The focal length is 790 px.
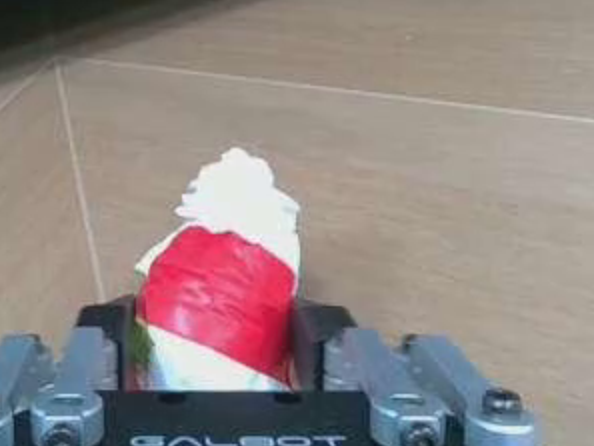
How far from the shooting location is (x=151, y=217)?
11.79 inches

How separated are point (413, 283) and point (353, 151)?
0.231 ft

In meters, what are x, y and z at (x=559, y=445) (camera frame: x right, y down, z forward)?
(0.064, 0.055, 0.214)

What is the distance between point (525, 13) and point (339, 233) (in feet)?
0.492

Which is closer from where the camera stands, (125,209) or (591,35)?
(125,209)

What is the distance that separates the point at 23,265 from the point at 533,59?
0.722ft

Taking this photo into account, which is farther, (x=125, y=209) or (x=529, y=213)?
(x=125, y=209)

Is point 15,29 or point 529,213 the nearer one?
point 529,213

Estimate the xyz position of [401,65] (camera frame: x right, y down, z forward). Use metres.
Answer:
(0.044, -0.069, 0.344)

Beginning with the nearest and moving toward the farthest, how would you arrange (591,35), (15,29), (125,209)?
1. (125,209)
2. (591,35)
3. (15,29)

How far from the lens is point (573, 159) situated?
28.7cm

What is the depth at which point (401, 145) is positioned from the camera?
1.004ft

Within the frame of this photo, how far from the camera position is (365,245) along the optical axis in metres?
0.272

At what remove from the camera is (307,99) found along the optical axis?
33.7cm

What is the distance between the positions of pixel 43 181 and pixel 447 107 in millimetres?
170

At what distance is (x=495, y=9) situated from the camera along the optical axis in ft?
1.189

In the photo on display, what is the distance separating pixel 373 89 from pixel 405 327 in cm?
12.4

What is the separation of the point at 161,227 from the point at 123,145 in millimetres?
60

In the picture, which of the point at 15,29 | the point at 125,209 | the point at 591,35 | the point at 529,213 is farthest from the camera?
the point at 15,29

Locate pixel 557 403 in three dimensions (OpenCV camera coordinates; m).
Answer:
(0.066, 0.046, 0.223)

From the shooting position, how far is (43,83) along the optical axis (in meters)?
0.386

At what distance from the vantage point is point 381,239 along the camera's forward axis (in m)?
0.273

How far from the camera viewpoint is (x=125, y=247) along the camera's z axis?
0.950ft
